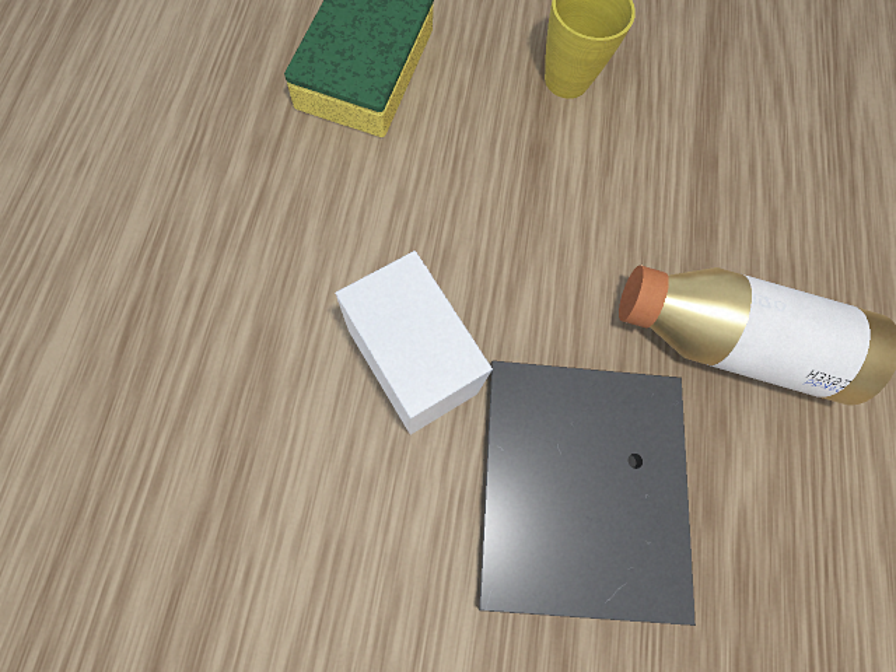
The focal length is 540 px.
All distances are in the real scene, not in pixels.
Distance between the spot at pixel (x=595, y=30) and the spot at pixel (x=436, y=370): 24 cm
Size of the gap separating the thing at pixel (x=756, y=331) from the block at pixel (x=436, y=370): 8 cm
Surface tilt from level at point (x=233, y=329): 0 deg
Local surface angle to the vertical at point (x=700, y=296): 64 deg
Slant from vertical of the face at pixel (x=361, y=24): 90 deg
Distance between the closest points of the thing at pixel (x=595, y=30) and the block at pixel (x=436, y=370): 16 cm
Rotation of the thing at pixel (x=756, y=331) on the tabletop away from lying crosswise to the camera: 16 deg
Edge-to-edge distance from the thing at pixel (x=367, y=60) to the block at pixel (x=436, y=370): 10 cm
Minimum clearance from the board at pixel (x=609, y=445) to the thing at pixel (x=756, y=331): 1 cm
